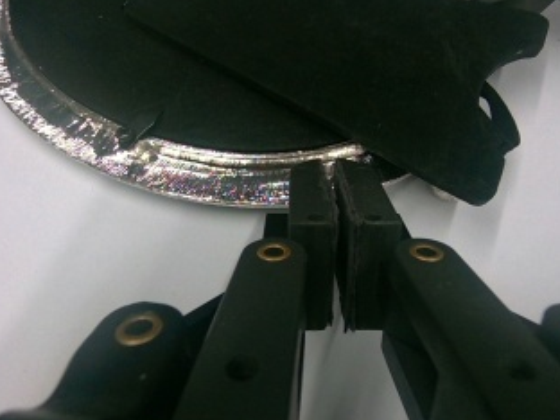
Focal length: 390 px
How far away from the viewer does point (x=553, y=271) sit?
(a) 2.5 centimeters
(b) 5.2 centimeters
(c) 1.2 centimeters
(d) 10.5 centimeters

(d) 10.5 centimeters

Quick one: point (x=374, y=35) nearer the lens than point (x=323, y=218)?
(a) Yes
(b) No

(b) No

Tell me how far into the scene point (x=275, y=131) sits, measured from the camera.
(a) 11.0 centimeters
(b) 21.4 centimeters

(a) 11.0 centimeters

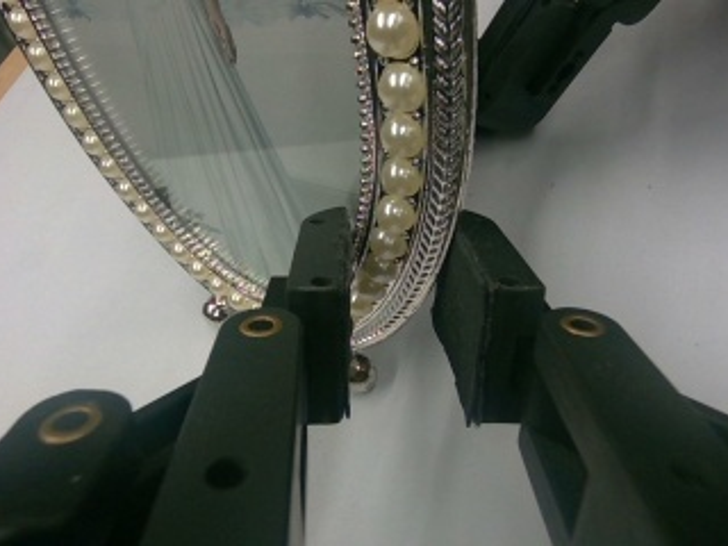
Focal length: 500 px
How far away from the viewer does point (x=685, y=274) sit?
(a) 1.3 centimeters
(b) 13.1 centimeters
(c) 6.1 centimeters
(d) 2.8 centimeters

(b) 13.1 centimeters

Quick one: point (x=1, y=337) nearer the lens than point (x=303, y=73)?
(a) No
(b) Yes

(a) No

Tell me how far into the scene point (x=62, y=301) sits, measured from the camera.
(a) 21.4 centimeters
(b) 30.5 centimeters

(a) 21.4 centimeters

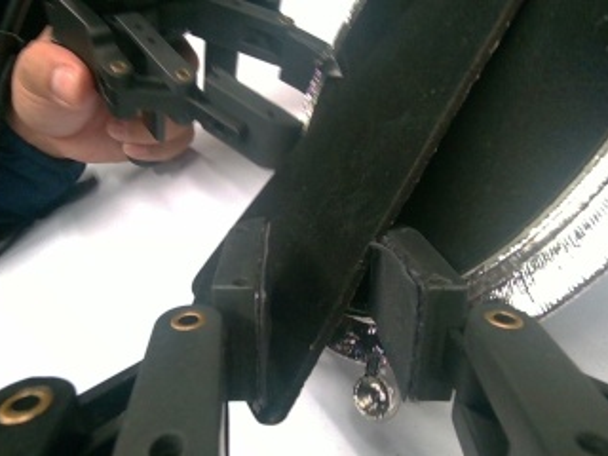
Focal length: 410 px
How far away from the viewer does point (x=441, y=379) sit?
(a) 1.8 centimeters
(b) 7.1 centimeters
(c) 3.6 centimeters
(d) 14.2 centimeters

(b) 7.1 centimeters

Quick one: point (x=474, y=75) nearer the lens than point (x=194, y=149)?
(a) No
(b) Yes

(b) Yes

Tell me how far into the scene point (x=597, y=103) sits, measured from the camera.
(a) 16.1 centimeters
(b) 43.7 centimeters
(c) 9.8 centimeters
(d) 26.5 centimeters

(c) 9.8 centimeters

